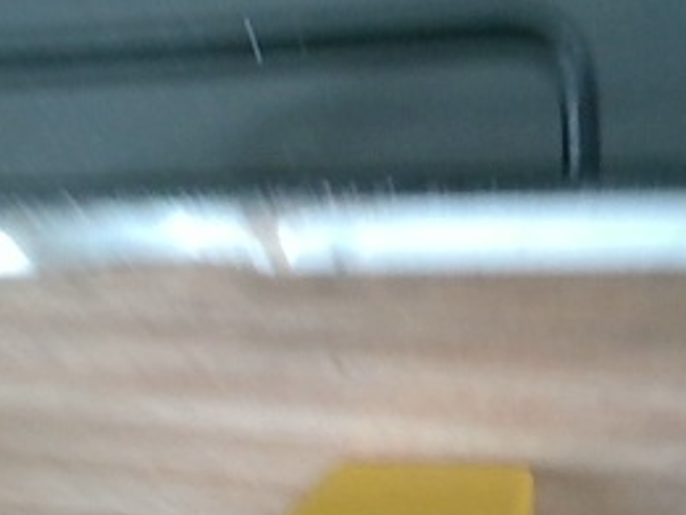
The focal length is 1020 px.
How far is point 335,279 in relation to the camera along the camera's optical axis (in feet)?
0.843

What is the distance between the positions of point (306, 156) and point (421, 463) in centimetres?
12.3

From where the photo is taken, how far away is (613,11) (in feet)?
1.022

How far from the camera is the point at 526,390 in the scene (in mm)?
250

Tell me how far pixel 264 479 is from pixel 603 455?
0.088 m

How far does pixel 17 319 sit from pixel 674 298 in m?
0.172

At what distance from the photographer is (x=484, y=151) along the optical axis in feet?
1.067

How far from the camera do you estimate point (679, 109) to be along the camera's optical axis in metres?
0.312

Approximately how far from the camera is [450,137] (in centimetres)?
32.7

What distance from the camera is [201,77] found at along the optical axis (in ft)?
1.112

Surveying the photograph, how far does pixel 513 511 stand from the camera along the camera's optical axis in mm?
200

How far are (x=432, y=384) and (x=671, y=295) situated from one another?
0.062 metres

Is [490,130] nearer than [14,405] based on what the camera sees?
No

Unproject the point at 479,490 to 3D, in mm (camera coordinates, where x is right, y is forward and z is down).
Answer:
(30, 221, 51)

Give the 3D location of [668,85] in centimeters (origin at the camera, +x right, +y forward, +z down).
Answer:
(9.9, 31.2, -5.2)

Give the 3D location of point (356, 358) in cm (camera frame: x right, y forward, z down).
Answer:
(0.3, 25.8, 2.6)

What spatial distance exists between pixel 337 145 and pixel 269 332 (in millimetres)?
92

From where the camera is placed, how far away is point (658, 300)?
240 mm

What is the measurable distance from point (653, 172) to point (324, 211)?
171mm

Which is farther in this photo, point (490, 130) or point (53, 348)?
point (490, 130)
